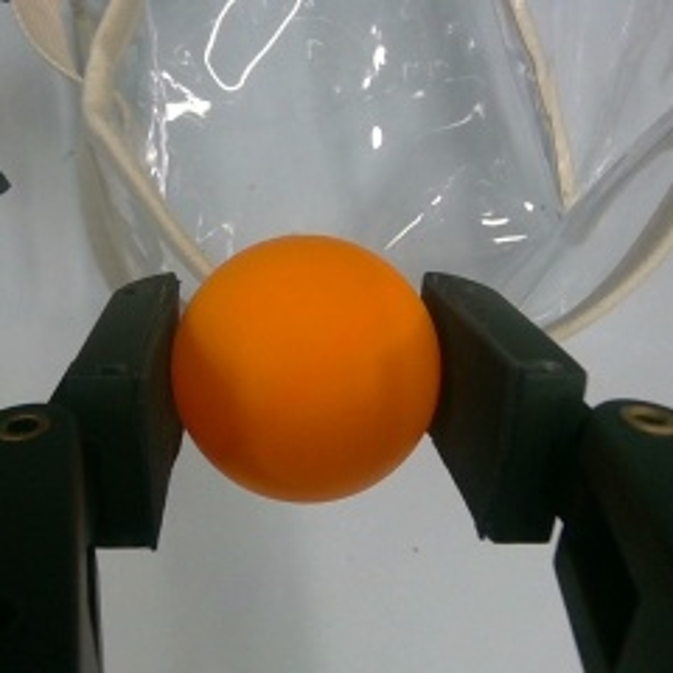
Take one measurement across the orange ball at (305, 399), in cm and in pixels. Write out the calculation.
Real size ≈ 4.2 cm
Opposite edges: (305, 236), (305, 500)
Size in pixels = 500 - 236 = 264 px
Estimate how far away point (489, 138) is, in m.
0.331
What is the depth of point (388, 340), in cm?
9.0
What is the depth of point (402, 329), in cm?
9.2
